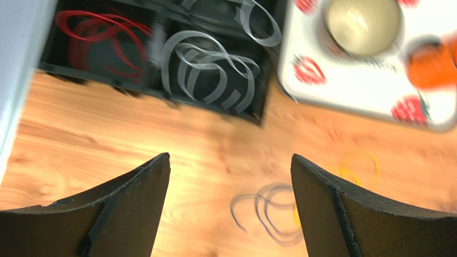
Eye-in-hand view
**If the robot picked up the black organizer box at (167, 15), which horizontal direction would it need to carry it to reach the strawberry tray at (364, 86)?
A: left
B: right**
B

**In the displayed image, does the black organizer box at (167, 15) lie down or up relative to the strawberry tray at (364, 86)?
A: down
B: up**
B

